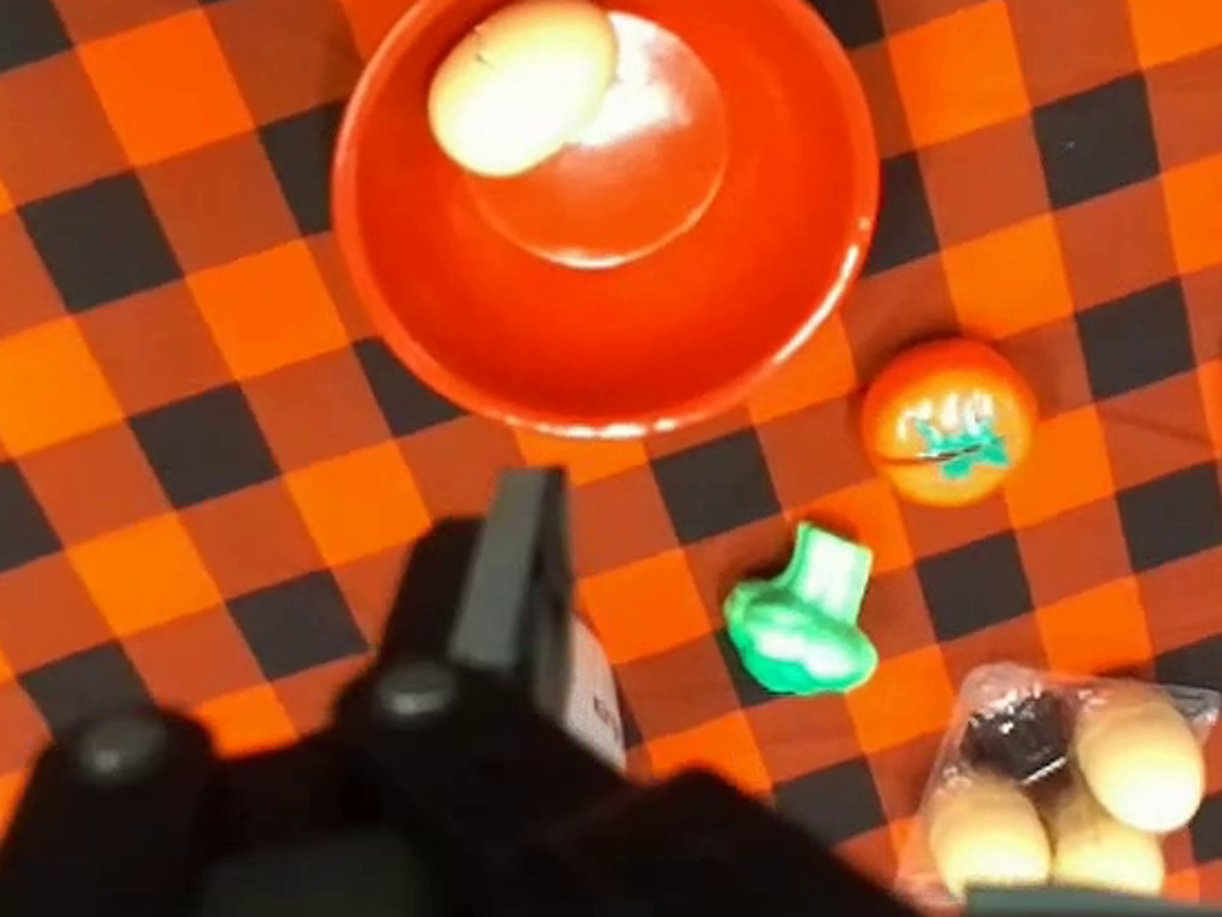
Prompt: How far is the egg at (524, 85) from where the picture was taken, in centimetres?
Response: 49.1 centimetres

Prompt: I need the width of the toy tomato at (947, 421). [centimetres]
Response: 5.9 centimetres

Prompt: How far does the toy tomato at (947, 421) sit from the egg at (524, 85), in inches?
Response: 7.3 inches

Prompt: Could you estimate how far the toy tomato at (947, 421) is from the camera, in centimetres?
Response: 55.8 centimetres

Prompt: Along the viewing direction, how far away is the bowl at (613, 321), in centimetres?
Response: 55.5 centimetres

